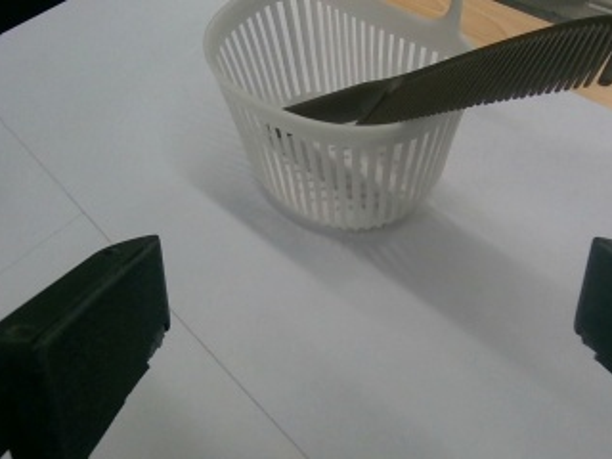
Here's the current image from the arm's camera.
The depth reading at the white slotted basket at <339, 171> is 197 millimeters.
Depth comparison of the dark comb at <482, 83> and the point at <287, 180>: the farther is the point at <287, 180>.
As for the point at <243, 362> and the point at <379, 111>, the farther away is the point at <243, 362>.
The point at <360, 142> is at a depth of 175 millimeters.
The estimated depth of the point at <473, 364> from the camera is 206 millimeters.
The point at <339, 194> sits 216 millimeters from the camera.
